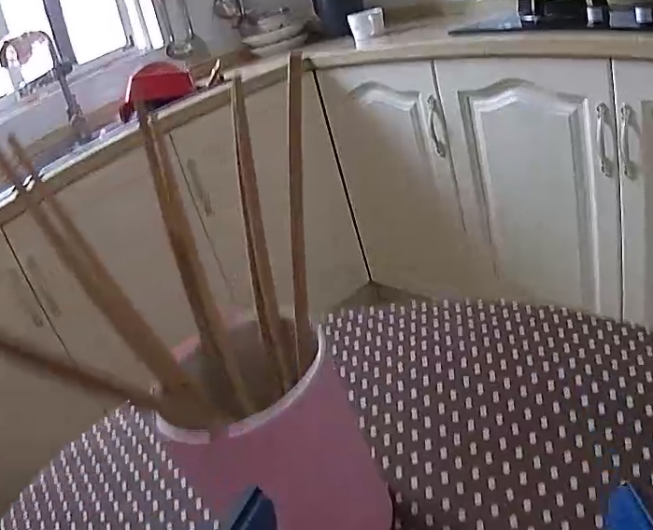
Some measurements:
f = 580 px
### Please report the distance between the lens and point <475, 187>.
about 126.8 centimeters

### What depth does the camera see point <575, 265> at?
about 115.0 centimeters

### Quick one: depth of point <645, 241>?
about 98.5 centimeters

### In terms of distance from the camera, does point <567, 288> exceed point <631, 103>? Write 1 for yes and 0 for no.
1

### What is the distance between point <575, 265> and point <645, 241>, measured point to point?
about 19.0 centimeters

### distance from camera to point <610, 355>?
about 31.9 centimeters

### Quick one: depth of point <572, 288>?
about 119.2 centimeters

